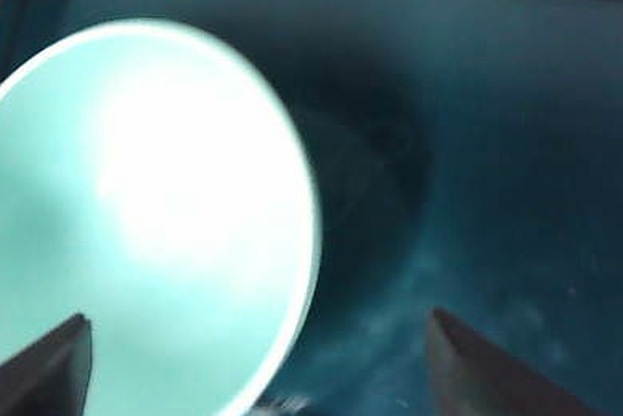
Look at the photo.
Estimate the gripper-frame move that brings the fingertips to the dark tray at pixel x=525, y=124. I need it in cm. A rough figure will do. Write numbers in words. -> right: eight centimetres, then up: one centimetre, then forward: ten centimetres
what's the side-to-side gap from the fingers to the teal bowl at pixel x=126, y=187
I need it in cm. A rough figure will do. Write numbers in words. -> left: five centimetres
Forward distance along the gripper's pointing direction, fingertips to the teal bowl at pixel x=126, y=187 (cm)? A rough figure will do. Write numbers in words. -> thirteen centimetres
